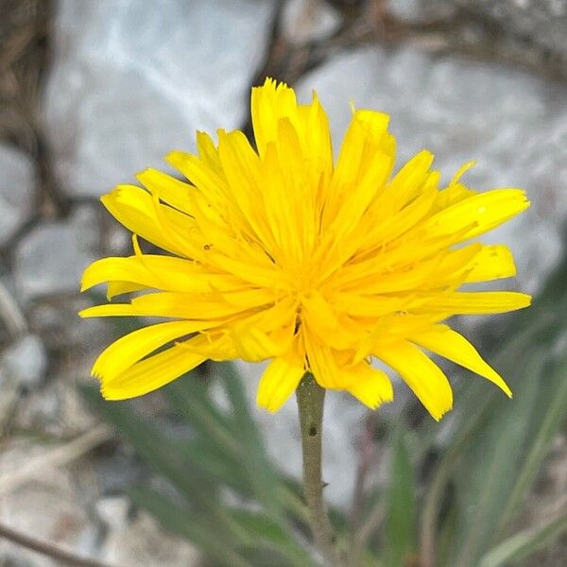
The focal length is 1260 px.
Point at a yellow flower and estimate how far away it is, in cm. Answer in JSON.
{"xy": [303, 261], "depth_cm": 10.7}
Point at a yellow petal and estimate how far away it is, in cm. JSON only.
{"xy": [182, 306], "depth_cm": 10.4}
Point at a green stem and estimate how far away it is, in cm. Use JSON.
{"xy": [314, 468], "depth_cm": 10.7}
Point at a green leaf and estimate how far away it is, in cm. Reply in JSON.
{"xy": [494, 467], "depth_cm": 15.0}
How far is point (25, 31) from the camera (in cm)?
19.9
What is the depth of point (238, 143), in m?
0.108
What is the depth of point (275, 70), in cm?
18.7
